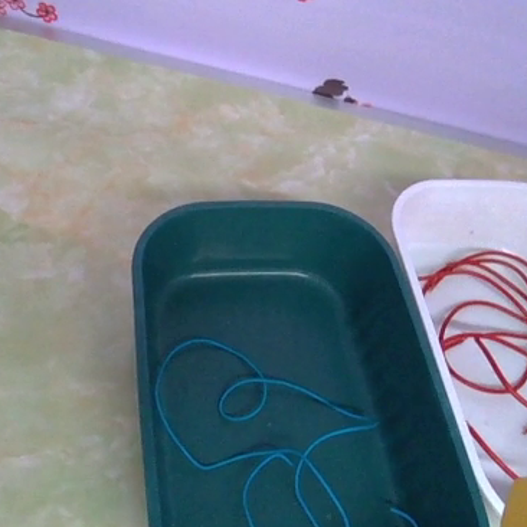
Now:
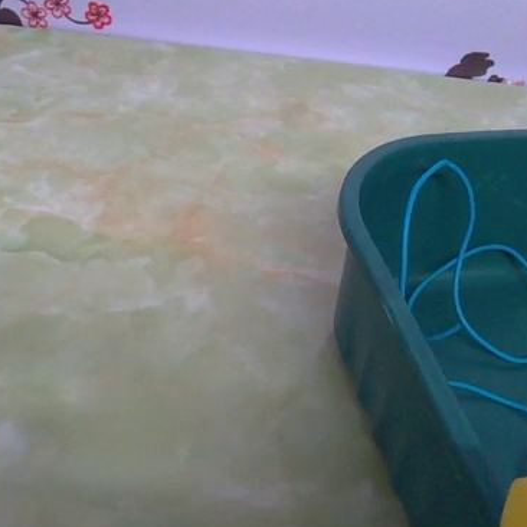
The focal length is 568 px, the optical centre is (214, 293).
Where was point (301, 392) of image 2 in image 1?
[123, 336]
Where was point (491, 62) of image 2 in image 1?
[346, 88]
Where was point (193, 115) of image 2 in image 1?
[102, 128]
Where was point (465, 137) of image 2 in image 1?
[225, 205]
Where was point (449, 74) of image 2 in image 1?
[315, 91]
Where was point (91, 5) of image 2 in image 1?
[41, 4]
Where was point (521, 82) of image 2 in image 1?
[368, 105]
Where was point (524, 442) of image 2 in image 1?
[233, 374]
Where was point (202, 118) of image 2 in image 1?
[107, 130]
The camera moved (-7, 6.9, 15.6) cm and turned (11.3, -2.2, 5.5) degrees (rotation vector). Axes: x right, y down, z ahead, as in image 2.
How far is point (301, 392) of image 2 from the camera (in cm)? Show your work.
Same point in image 1: (123, 336)
Lens distortion: small
Corrected for the turn = (123, 336) rotated by (-11.3, 2.2, -5.5) degrees = (153, 459)
Parallax in x = 153 − 301 = -148 px
Pixels from centre = 153 − 214 = -61 px
Depth = (focal length × move right − pixels from centre × move ahead) ÷ parallax = (568 × (-7) − (-61) × 15.6) ÷ (-148) = (-3976 − (-951.6)) ÷ (-148) = -3024.4 ÷ (-148) = 20.4 cm
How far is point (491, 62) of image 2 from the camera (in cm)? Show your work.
Same point in image 1: (346, 88)
Lens distortion: small
Corrected for the turn = (346, 88) rotated by (-11.3, 2.2, -5.5) degrees = (348, 194)
Parallax in x = 348 − 491 = -143 px
Pixels from centre = 348 − 214 = 134 px
Depth = (focal length × move right − pixels from centre × move ahead) ÷ parallax = (568 × (-7) − 134 × 15.6) ÷ (-143) = (-3976 − 2090.4) ÷ (-143) = -6066.4 ÷ (-143) = 42.4 cm
